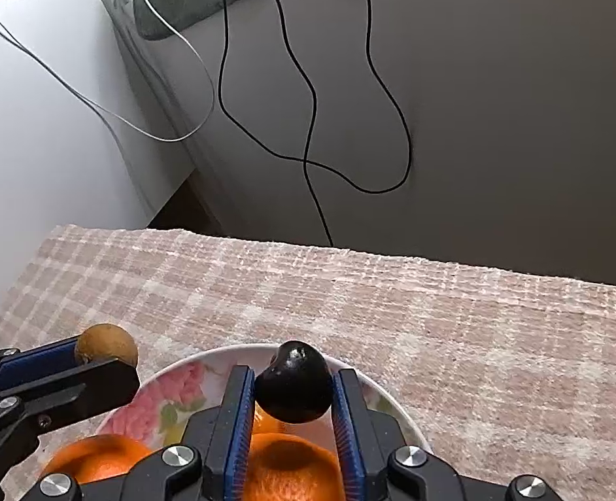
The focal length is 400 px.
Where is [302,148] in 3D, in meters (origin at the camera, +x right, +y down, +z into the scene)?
(-0.007, -0.139, 0.539)

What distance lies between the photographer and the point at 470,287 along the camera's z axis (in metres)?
0.21

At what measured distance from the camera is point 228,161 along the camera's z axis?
628 millimetres

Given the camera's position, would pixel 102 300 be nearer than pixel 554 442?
No

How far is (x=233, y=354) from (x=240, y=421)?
0.312ft

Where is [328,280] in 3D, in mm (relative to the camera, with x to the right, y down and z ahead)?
(12, 18, 242)

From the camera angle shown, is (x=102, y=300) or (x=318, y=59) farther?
(x=318, y=59)

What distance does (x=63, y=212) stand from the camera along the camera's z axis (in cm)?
47.6

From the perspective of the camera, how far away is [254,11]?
16.00 inches

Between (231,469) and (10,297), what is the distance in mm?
435

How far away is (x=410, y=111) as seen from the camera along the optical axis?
450 millimetres

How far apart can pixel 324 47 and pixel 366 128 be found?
0.12m

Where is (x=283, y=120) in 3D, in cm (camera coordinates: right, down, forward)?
(-3.1, -17.2, 51.2)

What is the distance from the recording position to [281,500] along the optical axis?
102 mm

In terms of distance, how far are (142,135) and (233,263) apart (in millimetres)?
415

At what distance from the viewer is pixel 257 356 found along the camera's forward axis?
17.9cm

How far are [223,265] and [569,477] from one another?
0.25m

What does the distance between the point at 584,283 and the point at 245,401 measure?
7.46 inches

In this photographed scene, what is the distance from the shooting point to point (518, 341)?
175 millimetres

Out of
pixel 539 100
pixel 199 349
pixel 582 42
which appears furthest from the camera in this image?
pixel 539 100

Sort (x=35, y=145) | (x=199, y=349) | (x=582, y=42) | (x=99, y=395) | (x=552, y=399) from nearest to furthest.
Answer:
1. (x=99, y=395)
2. (x=552, y=399)
3. (x=199, y=349)
4. (x=582, y=42)
5. (x=35, y=145)

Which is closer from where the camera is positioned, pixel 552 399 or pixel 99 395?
pixel 99 395

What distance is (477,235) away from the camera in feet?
1.80
